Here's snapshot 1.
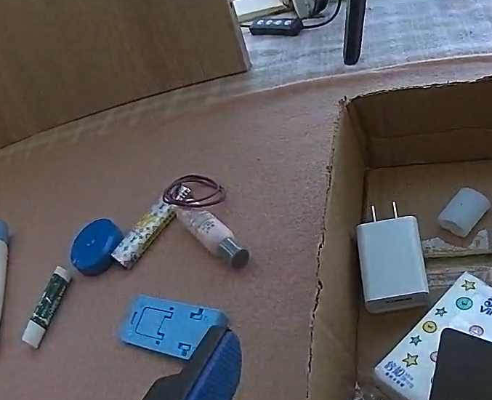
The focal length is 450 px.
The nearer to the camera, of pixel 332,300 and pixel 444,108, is pixel 332,300.
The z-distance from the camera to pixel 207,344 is 10.8 cm.
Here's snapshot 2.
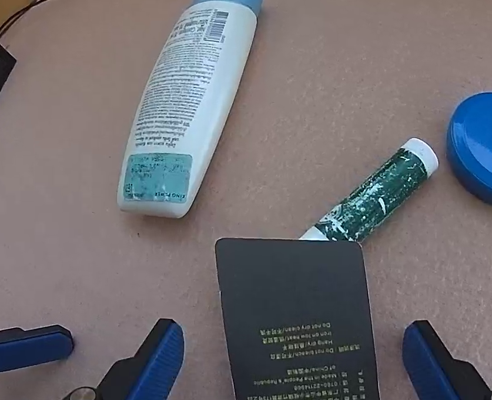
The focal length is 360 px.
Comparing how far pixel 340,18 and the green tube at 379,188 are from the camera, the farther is pixel 340,18.
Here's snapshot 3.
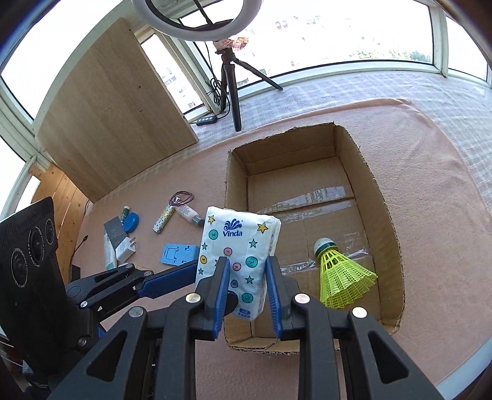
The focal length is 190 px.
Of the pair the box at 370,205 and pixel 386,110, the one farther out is pixel 386,110.
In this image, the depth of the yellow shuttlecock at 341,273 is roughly 15.4 cm.
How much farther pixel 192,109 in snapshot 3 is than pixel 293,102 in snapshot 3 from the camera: 13.3 cm.
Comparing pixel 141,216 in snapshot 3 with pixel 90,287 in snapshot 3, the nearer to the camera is pixel 90,287 in snapshot 3.
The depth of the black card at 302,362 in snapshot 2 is 11.0 cm.
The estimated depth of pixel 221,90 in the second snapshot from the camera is 15.7 cm.
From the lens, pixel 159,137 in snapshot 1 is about 44.8 cm away.
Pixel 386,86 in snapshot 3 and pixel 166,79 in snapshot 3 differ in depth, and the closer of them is pixel 386,86 in snapshot 3.
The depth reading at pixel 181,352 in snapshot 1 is 26.9 cm.
